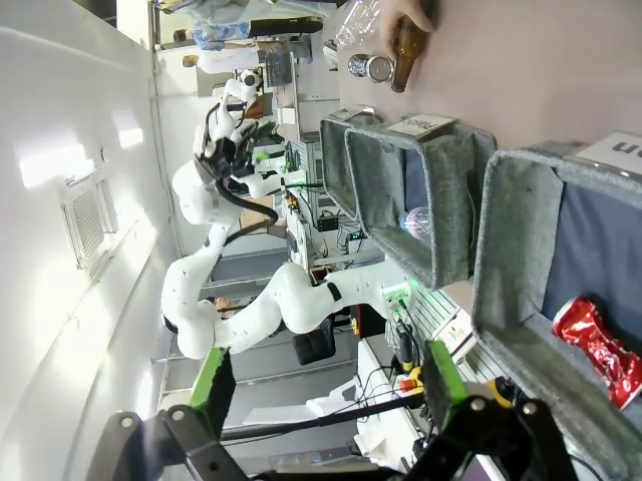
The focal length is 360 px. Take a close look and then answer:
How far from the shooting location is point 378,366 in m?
1.127

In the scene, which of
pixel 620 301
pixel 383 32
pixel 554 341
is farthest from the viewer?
pixel 383 32

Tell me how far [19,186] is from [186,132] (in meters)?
3.396

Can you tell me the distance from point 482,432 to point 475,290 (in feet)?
1.061

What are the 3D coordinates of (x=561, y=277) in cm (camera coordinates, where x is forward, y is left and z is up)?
(33.6, -26.3, -3.2)

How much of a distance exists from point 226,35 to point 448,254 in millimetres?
3493

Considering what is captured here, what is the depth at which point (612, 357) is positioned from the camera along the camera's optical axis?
0.231 meters

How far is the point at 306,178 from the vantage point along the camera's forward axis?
7.497 feet

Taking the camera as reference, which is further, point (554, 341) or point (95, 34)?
point (95, 34)

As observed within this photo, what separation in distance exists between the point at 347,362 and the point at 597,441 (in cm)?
322.0

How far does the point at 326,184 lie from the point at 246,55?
3.149 metres

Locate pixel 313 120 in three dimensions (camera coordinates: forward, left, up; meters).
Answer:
(2.366, 0.054, 0.866)

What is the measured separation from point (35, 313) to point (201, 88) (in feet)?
12.101

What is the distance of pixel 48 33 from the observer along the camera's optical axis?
6.011ft

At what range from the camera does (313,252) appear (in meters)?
2.590

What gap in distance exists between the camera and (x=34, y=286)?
1.765 meters

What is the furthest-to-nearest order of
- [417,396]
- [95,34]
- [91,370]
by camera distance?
[95,34] > [91,370] > [417,396]

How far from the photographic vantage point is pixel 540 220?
35.1 centimetres

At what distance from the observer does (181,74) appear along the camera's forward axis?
4.538 meters

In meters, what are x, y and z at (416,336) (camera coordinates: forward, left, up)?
(1.017, -0.280, -0.259)

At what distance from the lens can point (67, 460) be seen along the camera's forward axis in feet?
5.420

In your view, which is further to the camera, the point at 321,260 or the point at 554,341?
the point at 321,260

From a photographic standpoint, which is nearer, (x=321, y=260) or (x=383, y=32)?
(x=383, y=32)
